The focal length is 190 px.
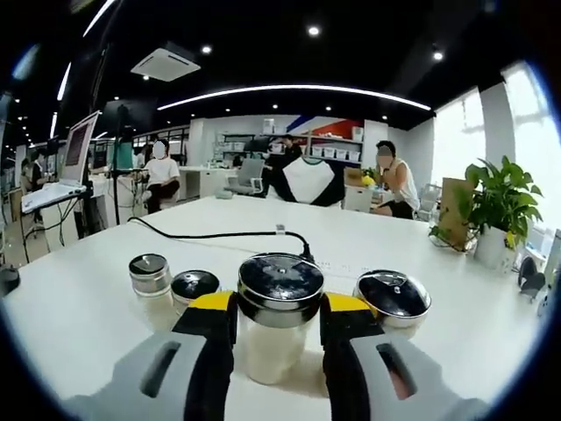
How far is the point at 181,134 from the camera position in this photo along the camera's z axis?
195.87 inches

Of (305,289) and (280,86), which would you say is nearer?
(305,289)

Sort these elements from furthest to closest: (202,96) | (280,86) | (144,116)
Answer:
(202,96), (280,86), (144,116)

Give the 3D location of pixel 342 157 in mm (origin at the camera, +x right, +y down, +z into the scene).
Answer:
(1581, -1327, 4296)

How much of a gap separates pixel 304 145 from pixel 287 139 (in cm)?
49.5

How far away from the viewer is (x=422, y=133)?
117.48 inches

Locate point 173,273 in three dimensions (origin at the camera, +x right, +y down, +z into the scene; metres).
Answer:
(-0.178, 0.106, 0.263)

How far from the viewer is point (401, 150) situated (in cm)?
383.1

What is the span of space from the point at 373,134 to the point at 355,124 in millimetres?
557

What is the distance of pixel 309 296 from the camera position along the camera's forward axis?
8.9cm

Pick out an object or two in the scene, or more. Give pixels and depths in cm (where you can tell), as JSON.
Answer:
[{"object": "potted plant", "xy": [500, 206]}, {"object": "glass seasoning bottle", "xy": [278, 326]}, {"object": "white table", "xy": [79, 324]}, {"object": "wider jar", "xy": [392, 302], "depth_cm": 7.9}, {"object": "black cable", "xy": [220, 234]}]

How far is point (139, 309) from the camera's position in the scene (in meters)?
0.166

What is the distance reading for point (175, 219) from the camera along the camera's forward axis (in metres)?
0.519

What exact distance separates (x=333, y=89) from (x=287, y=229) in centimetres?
332.8

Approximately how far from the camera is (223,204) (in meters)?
0.764

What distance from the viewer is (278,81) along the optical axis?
3.206 m

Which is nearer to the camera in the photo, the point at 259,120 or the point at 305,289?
the point at 305,289

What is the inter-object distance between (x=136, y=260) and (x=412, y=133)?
5288 millimetres
